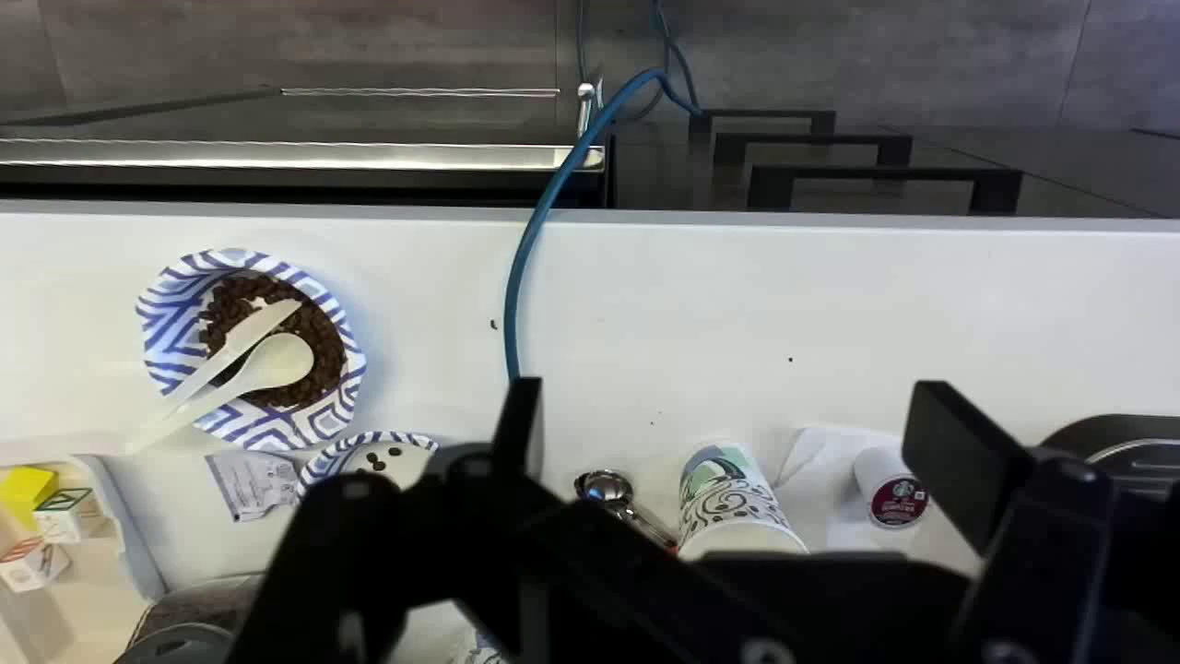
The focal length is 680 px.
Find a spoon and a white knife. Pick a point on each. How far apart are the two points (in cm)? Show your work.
Spoon: at (280, 361), depth: about 48.4 cm
White knife: at (247, 333), depth: about 47.4 cm
Offset in the image plane: about 2.7 cm
Depth offset = 48.4 - 47.4 = 1.0 cm
Total distance = sqrt(offset in the image plane^2 + depth offset^2) = sqrt(2.7^2 + 1.0^2) = 2.9 cm
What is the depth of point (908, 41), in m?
1.184
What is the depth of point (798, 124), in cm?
105.1
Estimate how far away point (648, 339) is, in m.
0.490
